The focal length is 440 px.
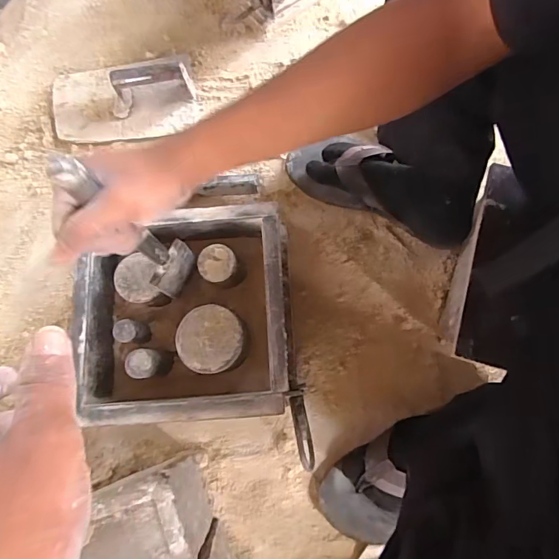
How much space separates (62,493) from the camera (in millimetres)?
142

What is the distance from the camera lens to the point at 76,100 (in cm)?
67.9

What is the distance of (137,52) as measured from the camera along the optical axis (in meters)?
0.698

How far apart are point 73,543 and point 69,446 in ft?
0.100

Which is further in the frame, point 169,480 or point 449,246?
point 449,246

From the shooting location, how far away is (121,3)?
2.337ft

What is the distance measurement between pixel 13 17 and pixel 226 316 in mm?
687

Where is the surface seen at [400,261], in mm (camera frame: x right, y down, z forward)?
(176, -27, 624)

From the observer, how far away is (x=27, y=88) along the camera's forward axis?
0.706 metres

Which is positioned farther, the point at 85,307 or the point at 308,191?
the point at 308,191

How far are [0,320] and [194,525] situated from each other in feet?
1.280

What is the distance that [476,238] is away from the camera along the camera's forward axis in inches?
20.23

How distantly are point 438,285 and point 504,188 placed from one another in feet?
0.521

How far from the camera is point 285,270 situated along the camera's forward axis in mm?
602

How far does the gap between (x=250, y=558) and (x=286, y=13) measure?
791 millimetres

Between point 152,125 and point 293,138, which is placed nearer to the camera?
point 293,138

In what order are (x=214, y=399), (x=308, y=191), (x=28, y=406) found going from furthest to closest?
1. (x=308, y=191)
2. (x=214, y=399)
3. (x=28, y=406)

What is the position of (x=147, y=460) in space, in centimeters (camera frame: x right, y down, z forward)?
(-16.6, 22.8, 57.9)

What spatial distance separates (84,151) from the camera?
66.8cm

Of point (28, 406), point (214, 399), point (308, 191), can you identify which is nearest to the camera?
point (28, 406)

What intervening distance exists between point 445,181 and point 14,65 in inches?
28.48

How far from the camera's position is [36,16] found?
2.425ft

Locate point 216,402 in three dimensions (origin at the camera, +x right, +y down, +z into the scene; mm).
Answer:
(-66, 130, 481)
